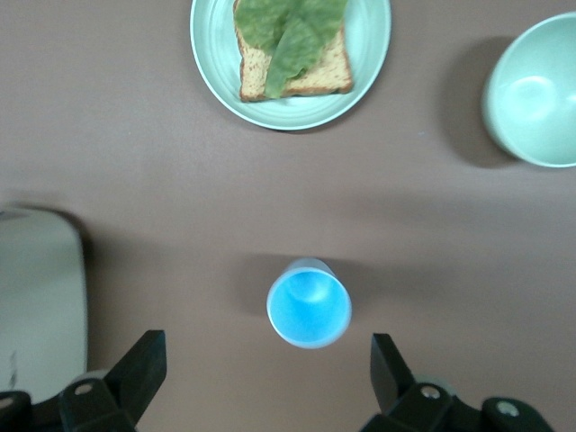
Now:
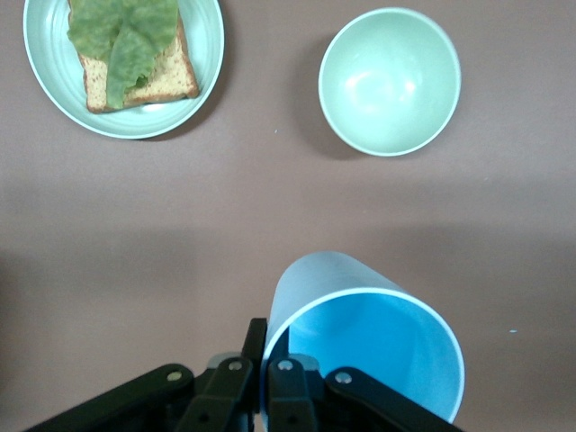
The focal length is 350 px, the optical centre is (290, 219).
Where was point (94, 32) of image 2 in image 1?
[260, 21]
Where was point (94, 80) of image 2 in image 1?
[250, 68]
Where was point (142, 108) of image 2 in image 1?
[288, 100]
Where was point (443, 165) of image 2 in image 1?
out of view
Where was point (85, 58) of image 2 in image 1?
[245, 47]
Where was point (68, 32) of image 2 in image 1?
[234, 20]
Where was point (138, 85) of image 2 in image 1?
[297, 76]
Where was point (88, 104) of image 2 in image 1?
[242, 92]
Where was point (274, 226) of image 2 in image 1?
[406, 230]
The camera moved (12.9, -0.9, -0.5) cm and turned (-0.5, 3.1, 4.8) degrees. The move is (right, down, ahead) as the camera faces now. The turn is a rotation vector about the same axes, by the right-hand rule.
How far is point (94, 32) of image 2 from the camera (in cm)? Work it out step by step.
In image 1: (260, 21)
Lens distortion: small
Without the rotation = (260, 21) rotated by (0.5, -3.1, -4.8) degrees = (224, 20)
Parallax in x = 224 - 94 = 130 px
Pixels from centre = 224 - 290 = -66 px
Depth = (focal length · move right - pixels from centre · move ahead) / parallax = (350 · 12.9 - (-66) · (-0.5)) / 130 = (4515 - 33) / 130 = 4482 / 130 = 34.5 cm
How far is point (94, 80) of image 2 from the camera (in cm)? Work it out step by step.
In image 1: (250, 68)
Lens distortion: small
Without the rotation = (250, 68) rotated by (0.5, -3.1, -4.8) degrees = (218, 68)
Parallax in x = 218 - 94 = 124 px
Pixels from centre = 218 - 290 = -72 px
Depth = (focal length · move right - pixels from centre · move ahead) / parallax = (350 · 12.9 - (-72) · (-0.5)) / 124 = (4515 - 36) / 124 = 4479 / 124 = 36.1 cm
